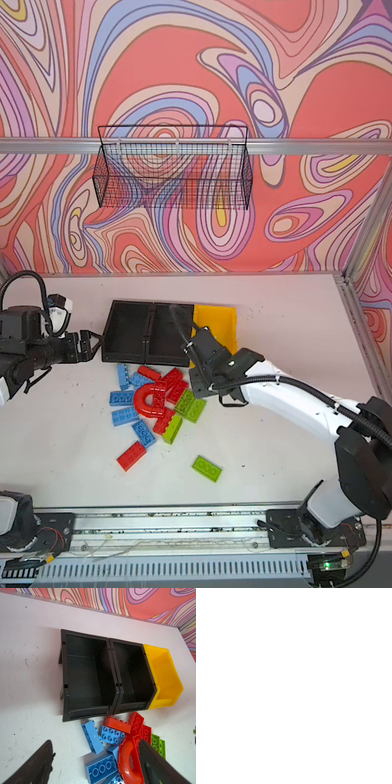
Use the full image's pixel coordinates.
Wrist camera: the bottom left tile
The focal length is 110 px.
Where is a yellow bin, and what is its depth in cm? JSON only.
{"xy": [165, 673], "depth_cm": 39.3}
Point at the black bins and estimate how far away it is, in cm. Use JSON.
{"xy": [65, 669], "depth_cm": 21.7}
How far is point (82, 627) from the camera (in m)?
0.37
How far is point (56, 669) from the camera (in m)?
0.29
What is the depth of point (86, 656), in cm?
32.9
